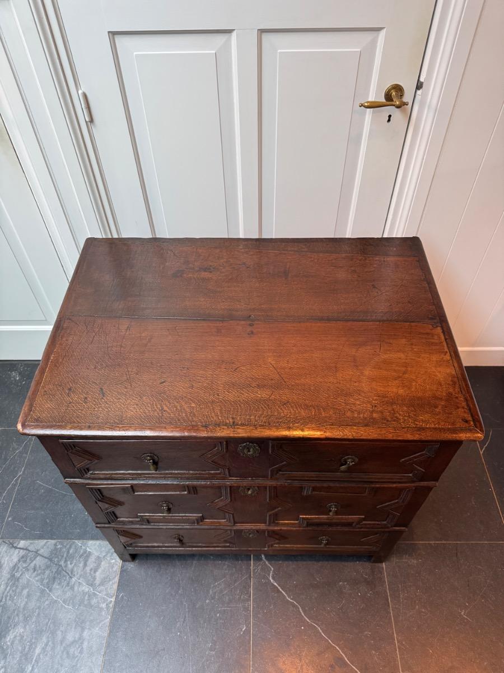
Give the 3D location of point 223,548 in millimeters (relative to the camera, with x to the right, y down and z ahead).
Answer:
(-91, 666, 1410)

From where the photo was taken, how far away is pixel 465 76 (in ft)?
3.78

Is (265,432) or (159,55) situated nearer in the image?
(265,432)

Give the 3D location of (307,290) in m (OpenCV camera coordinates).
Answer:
(0.15, -0.13, 1.21)

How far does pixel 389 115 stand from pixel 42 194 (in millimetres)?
1078

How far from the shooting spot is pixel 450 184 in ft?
4.47

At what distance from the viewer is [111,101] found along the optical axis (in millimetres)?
1231

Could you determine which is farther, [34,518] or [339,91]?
[34,518]

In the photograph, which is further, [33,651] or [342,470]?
[33,651]

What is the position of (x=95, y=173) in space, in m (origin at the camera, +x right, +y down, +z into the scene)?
(-0.48, -0.50, 1.36)

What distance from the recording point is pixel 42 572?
4.82 feet

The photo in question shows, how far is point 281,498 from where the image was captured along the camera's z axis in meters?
1.18

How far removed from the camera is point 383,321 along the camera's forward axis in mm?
1140

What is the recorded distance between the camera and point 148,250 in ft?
4.33

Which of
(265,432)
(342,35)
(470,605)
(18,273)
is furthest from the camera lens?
(18,273)

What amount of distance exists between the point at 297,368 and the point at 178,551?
2.57ft

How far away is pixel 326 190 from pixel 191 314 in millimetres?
615

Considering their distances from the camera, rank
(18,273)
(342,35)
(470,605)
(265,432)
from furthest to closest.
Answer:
(18,273) > (470,605) > (342,35) > (265,432)

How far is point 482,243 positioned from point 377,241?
17.1 inches

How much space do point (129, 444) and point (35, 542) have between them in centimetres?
83

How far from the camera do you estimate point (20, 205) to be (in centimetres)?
149

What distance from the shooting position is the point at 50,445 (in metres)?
1.03

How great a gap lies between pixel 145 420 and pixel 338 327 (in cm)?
51
